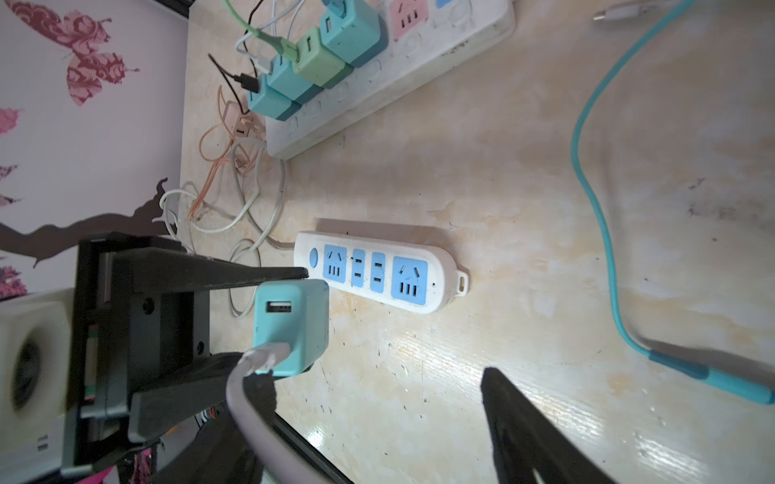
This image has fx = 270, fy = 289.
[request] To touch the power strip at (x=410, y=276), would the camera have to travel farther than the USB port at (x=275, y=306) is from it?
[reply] yes
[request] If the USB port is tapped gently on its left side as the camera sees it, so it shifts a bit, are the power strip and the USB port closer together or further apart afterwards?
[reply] closer together
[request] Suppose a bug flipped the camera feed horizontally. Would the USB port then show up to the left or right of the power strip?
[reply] right
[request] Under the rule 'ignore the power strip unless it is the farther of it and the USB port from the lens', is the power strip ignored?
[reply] no
